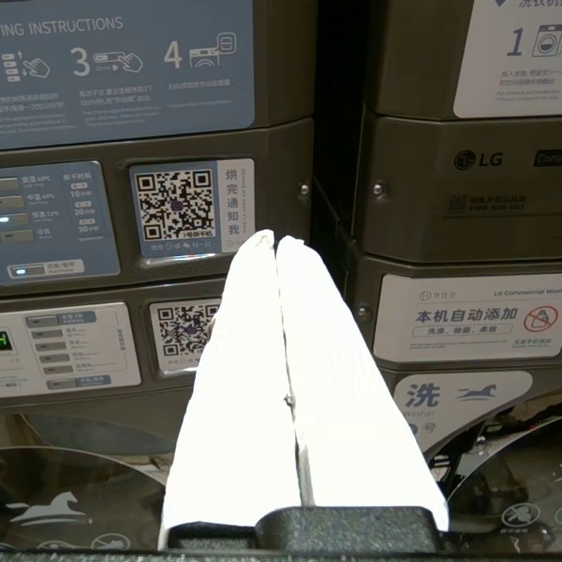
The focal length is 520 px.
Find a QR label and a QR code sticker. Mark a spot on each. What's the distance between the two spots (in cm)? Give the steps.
QR label: at (181, 318), depth ≈ 49.7 cm
QR code sticker: at (174, 192), depth ≈ 42.3 cm
Gap in the image plane ≈ 10.7 cm
Depth gap = 49.7 − 42.3 = 7.4 cm
Straight-line distance = √(gap in the image plane² + depth gap²) = √(10.7² + 7.4²) = 13.0 cm
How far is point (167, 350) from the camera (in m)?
0.516
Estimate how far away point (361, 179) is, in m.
0.466
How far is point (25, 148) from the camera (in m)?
0.389
